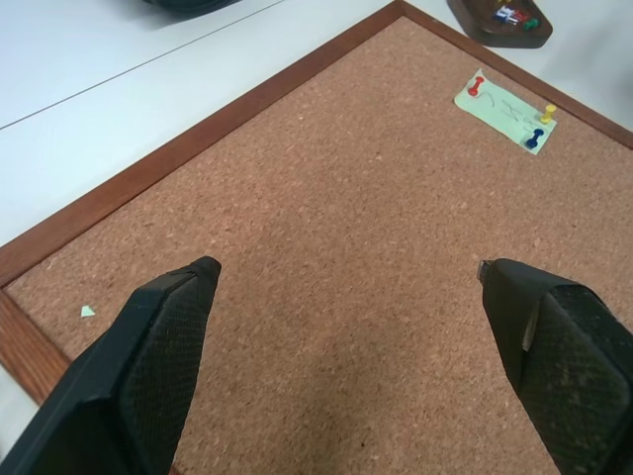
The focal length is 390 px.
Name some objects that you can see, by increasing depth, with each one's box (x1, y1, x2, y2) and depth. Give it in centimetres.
- black object: [479, 259, 633, 475]; 6.7 cm
- cork board: [7, 19, 633, 475]; 22.2 cm
- green paper scrap: [454, 69, 557, 154]; 29.4 cm
- black object: [447, 0, 553, 48]; 35.1 cm
- green push pin: [523, 18, 540, 31]; 36.3 cm

